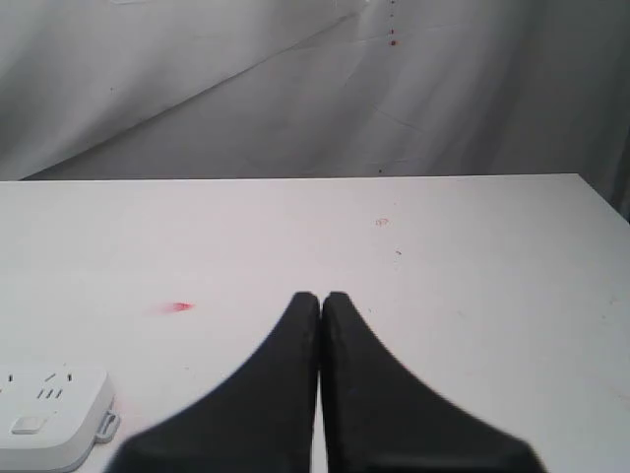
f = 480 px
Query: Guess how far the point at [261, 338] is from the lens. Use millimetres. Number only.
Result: 403
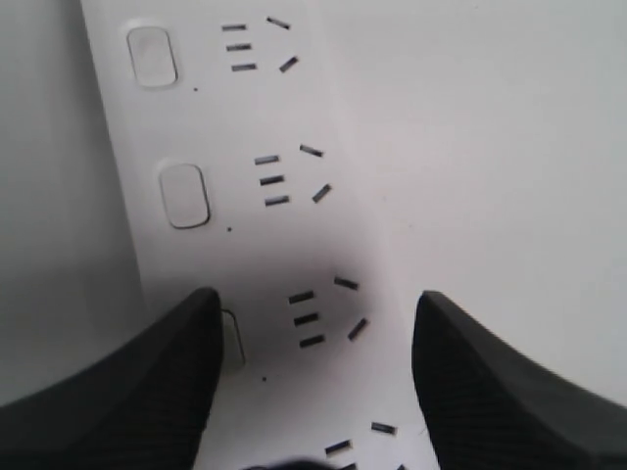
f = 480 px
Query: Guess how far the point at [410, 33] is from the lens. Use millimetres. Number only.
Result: 193
